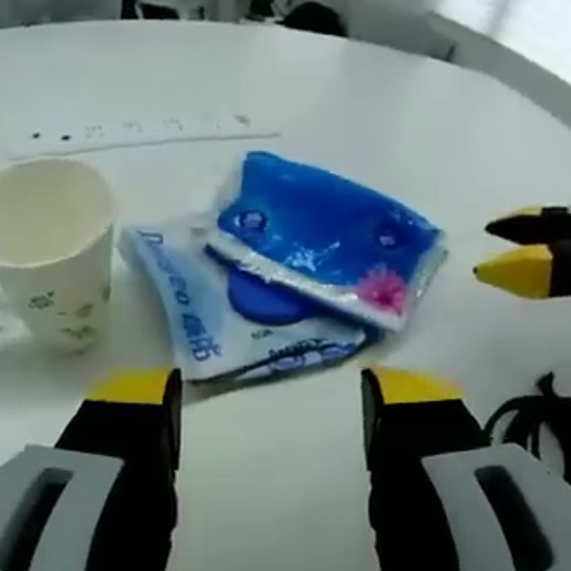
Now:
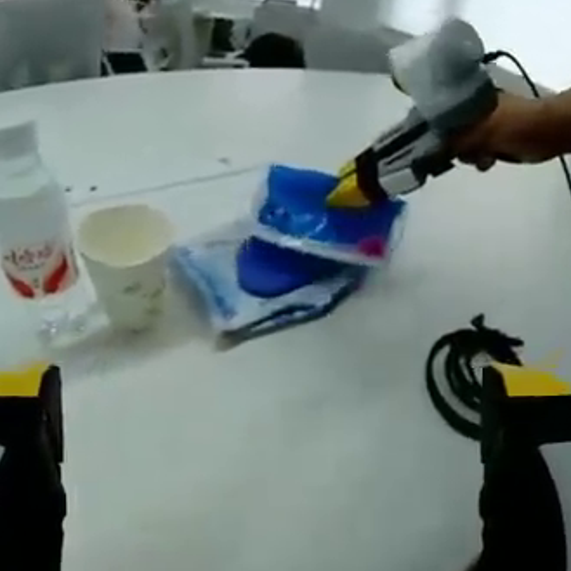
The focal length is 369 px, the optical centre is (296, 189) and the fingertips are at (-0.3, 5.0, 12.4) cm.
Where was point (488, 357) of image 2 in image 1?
[549, 431]
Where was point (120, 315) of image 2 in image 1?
[40, 329]
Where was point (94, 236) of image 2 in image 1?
out of view
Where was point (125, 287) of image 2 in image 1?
[33, 295]
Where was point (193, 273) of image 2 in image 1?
[160, 276]
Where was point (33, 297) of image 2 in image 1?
out of view
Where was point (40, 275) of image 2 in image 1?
out of view
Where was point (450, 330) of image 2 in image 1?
[518, 394]
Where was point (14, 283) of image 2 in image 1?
out of view
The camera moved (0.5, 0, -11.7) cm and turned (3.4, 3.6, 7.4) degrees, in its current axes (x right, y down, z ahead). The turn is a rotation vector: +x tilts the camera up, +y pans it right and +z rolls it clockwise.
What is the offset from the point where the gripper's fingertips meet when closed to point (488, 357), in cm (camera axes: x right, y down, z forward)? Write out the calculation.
In image 1: (549, 431)
Lens distortion: too large to triangulate
Estimated depth ≈ 26.7 cm
Right of the camera ≈ 16.9 cm
Down from the camera ≈ 14.8 cm
Offset = (right, down, depth) - fingertips = (16.9, 14.8, 26.7) - (-0.3, 5.0, 12.4) = (17.2, 9.8, 14.3) cm
Between the fingers? no
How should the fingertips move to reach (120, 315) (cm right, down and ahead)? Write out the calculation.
In image 1: (40, 329)
Lens distortion: too large to triangulate
Estimated depth ≈ 25.1 cm
Right of the camera ≈ -13.6 cm
Down from the camera ≈ 9.8 cm
Offset = (right, down, depth) - fingertips = (-13.6, 9.8, 25.1) - (-0.3, 5.0, 12.4) = (-13.3, 4.8, 12.7) cm
Between the fingers? no
